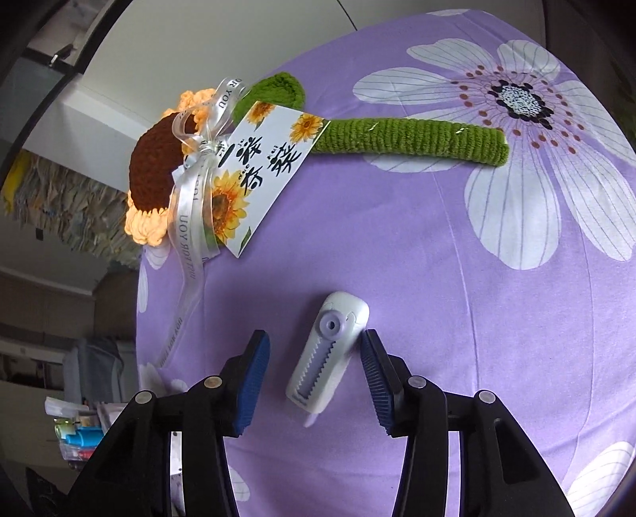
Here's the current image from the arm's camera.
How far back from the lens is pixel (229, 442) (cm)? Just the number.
15.5

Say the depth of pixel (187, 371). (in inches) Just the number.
7.7

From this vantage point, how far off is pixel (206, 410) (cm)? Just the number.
6.2

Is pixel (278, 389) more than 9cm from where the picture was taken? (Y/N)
Y

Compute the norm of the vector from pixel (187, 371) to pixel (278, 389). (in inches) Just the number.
4.4

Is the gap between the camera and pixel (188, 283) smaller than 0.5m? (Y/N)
Y

